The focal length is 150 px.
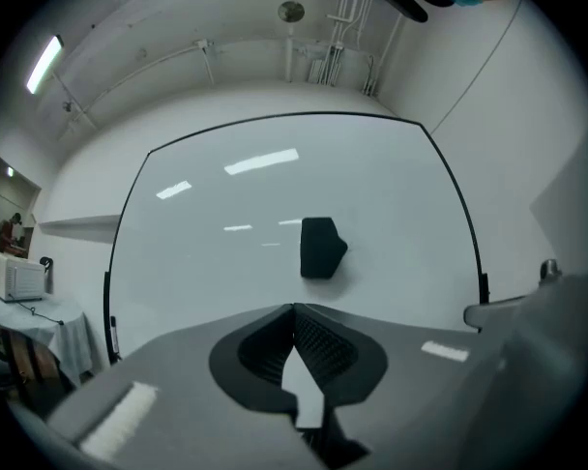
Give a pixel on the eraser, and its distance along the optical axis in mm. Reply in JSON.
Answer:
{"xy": [320, 247], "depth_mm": 229}

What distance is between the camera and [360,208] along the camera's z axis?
29.4 centimetres

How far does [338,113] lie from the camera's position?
406mm

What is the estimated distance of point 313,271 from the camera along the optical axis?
9.59 inches

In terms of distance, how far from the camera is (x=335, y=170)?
1.075 ft

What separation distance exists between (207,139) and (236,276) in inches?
19.10

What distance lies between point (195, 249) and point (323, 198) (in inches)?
12.27

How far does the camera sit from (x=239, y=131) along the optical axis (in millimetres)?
413

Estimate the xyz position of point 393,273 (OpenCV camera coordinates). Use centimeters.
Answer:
(19.4, 7.5, 24.9)

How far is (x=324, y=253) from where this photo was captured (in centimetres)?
23.1

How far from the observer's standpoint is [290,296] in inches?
10.09

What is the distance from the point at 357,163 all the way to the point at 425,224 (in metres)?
0.22

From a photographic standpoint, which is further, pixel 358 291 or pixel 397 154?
pixel 397 154

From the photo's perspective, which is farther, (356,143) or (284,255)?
(356,143)

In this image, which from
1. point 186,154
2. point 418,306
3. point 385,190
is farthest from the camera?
point 186,154

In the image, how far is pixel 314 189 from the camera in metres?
0.32

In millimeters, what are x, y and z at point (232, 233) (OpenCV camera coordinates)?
(-133, -3, 302)

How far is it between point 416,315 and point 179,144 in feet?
2.98
